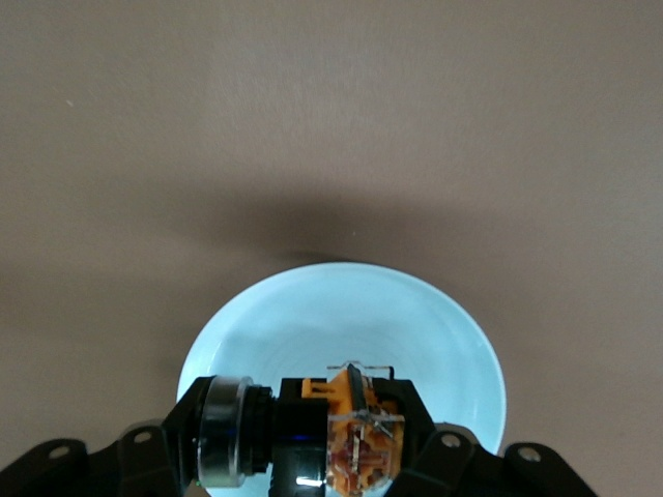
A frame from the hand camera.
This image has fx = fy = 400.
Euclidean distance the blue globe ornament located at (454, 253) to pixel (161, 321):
no blue globe ornament visible
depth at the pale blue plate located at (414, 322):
23.0 cm
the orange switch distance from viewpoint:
12.3 cm
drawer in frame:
no
